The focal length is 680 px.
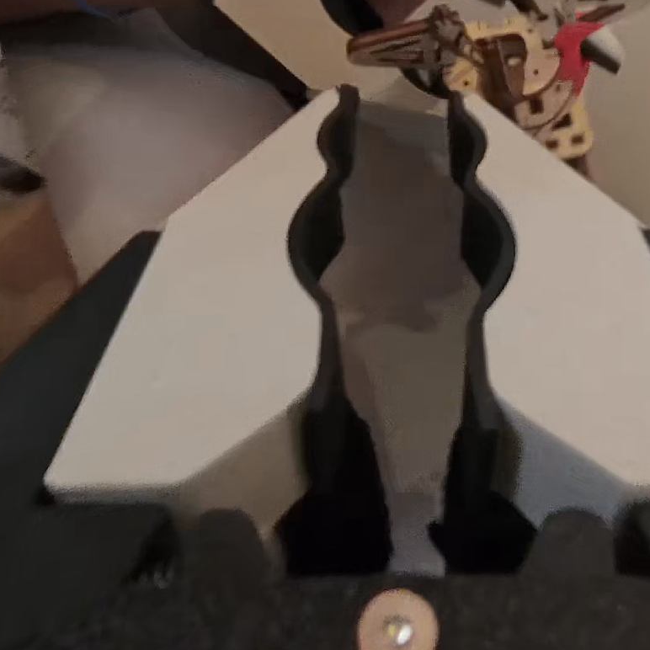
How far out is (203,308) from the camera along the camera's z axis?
8.6 cm

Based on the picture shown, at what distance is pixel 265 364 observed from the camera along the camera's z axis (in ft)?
0.26

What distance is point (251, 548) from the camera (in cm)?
6.5

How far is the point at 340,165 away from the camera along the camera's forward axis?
11.7cm

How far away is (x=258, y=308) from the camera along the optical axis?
0.281ft
